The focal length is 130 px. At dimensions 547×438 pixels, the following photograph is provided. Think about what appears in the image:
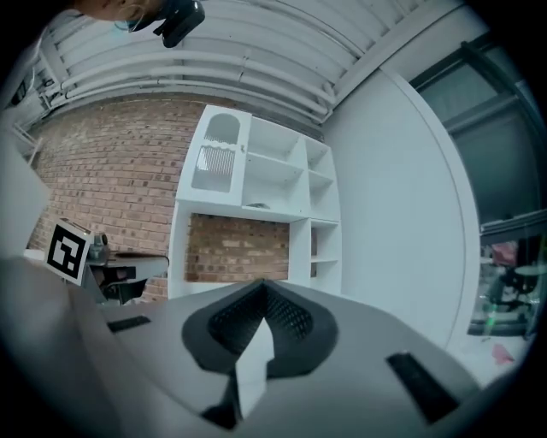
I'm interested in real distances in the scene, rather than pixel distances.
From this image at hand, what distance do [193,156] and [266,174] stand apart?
1.545 ft

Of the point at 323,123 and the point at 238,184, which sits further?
the point at 323,123

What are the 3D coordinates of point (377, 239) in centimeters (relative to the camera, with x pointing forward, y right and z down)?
(78.0, 76.9, 15.4)

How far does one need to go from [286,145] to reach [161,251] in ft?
3.84

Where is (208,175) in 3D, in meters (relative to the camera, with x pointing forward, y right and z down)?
(0.577, -0.304, -0.205)

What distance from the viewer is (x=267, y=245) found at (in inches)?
36.43

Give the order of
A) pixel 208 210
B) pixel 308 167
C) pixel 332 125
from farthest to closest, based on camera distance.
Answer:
pixel 332 125 → pixel 308 167 → pixel 208 210

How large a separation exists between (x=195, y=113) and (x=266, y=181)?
0.91 meters

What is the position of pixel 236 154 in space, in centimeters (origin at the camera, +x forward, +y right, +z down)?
(61.9, -18.2, -33.0)

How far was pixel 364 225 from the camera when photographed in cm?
88.6

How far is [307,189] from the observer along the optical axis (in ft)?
2.54

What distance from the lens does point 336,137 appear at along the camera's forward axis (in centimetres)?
120.1

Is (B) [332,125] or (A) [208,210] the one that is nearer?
(A) [208,210]

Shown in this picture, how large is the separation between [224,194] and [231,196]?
0.105 ft

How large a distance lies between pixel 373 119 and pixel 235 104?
1.30 meters

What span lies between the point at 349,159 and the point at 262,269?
122.6 cm

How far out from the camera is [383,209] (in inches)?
30.04

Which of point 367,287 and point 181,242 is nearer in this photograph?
point 181,242

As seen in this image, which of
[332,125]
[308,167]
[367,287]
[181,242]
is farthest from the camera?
[332,125]

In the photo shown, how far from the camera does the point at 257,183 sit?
90.0 centimetres

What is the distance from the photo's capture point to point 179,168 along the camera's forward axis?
76.5 cm

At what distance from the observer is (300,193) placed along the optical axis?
2.692 ft

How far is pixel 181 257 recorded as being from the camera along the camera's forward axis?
0.59 m
